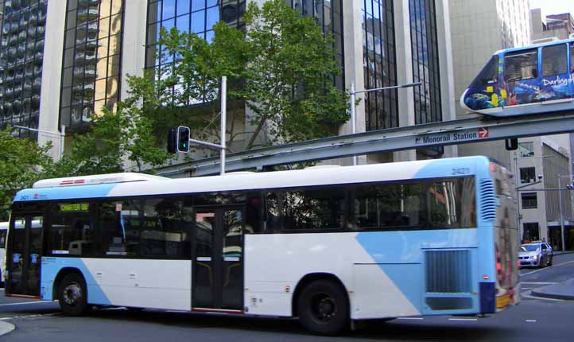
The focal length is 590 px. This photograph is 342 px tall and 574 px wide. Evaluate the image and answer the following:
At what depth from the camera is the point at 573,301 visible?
17312mm

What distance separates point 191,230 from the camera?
504 inches

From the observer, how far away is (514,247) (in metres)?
11.0

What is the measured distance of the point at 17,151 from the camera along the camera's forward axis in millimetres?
36094

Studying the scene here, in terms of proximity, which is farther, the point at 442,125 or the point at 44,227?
the point at 442,125

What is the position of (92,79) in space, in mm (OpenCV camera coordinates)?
(-14858, -7019, 44812)

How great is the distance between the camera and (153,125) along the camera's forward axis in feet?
102

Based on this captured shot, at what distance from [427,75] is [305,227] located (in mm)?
43555

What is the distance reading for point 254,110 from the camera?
29.8 m

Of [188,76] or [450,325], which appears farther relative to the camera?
[188,76]

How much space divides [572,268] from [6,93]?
4601 cm

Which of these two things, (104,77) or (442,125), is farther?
(104,77)

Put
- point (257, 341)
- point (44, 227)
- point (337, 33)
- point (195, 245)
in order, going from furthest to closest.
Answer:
point (337, 33)
point (44, 227)
point (195, 245)
point (257, 341)

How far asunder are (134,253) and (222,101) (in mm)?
11484

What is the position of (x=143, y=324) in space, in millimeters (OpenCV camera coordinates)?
(-3224, 3439, 13172)

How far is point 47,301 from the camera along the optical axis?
19.6m

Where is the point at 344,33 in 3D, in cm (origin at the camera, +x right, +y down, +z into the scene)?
(395, -939, 4012)

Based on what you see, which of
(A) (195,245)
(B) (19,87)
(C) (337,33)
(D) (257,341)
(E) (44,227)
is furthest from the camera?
(B) (19,87)

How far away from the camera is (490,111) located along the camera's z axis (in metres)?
20.6

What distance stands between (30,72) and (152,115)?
2349 centimetres

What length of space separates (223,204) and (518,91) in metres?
12.3

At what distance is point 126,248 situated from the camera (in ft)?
45.0

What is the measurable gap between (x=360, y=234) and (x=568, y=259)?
47805mm
